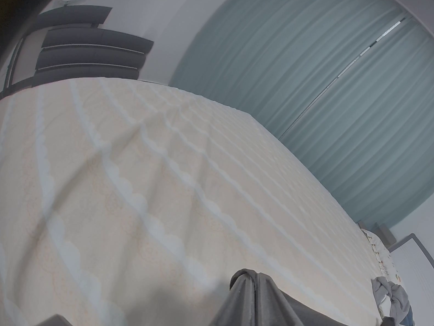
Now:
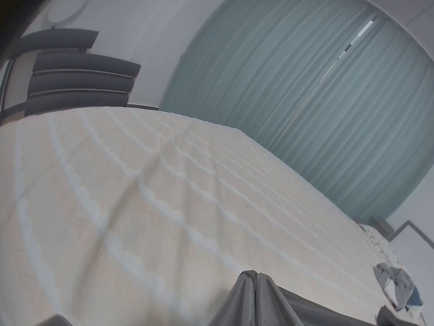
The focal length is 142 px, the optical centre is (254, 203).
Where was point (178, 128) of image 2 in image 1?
[176, 103]
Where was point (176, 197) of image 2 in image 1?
[144, 177]
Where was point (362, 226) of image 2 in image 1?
[365, 232]
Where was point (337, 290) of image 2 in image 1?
[330, 309]
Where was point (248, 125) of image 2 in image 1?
[260, 111]
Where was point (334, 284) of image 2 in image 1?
[329, 301]
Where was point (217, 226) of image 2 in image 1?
[188, 219]
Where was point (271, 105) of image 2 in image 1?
[286, 93]
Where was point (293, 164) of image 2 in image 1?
[303, 157]
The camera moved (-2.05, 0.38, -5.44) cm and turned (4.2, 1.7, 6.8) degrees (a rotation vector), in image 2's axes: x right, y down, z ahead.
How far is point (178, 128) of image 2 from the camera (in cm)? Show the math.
In image 1: (176, 103)
Lens distortion: too large to triangulate
Depth by eye ≈ 38.5 cm
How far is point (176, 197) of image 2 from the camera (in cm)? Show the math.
In image 1: (144, 177)
Lens distortion: too large to triangulate
Depth by eye ≈ 19.0 cm
